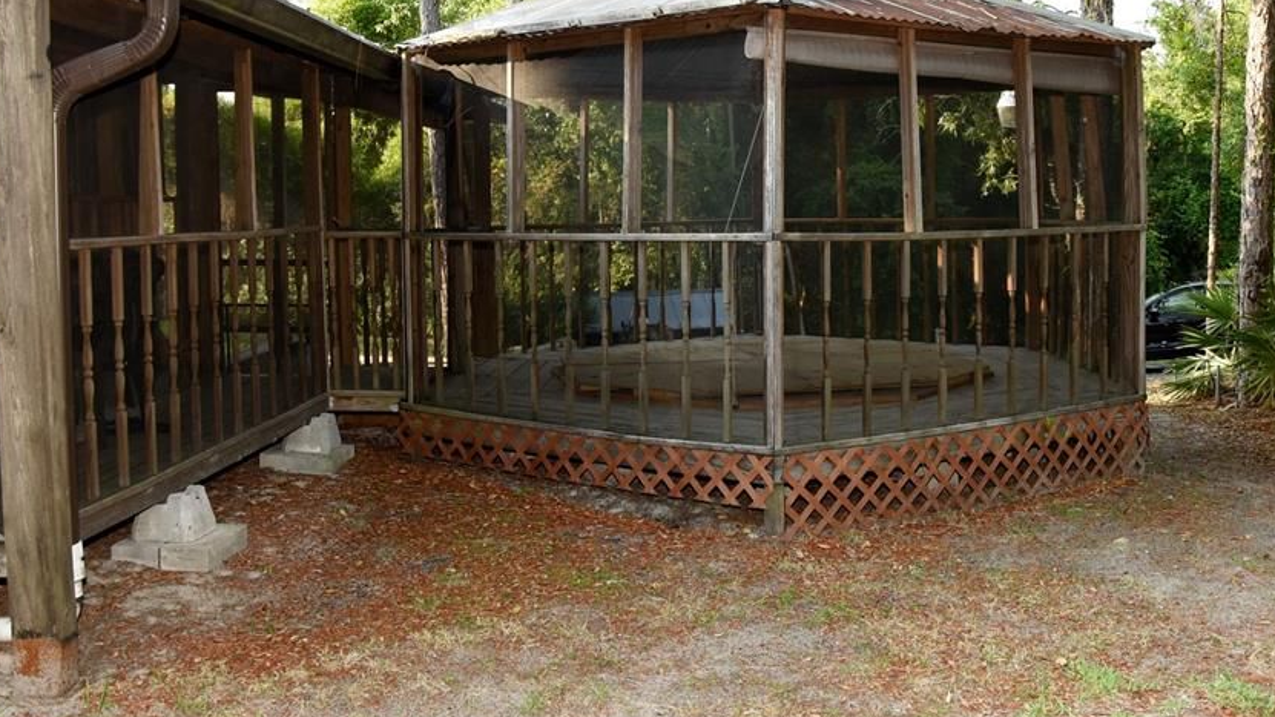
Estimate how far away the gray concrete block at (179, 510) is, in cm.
541.4
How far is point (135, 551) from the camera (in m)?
5.367
